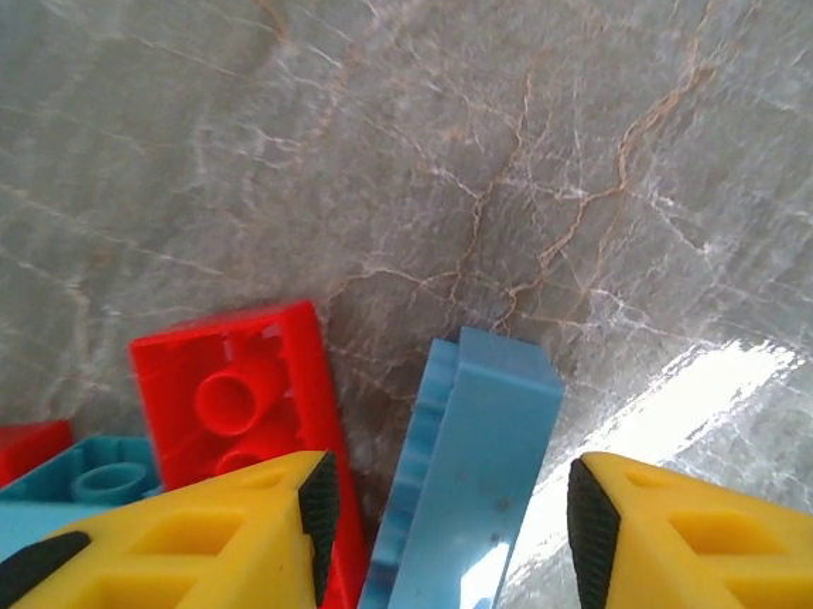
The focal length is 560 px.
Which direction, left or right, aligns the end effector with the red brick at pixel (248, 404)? left
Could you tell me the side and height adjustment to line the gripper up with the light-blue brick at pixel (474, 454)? right 0.4 centimeters, then up 0.0 centimeters
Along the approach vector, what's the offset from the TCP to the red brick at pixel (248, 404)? 1.9 centimeters
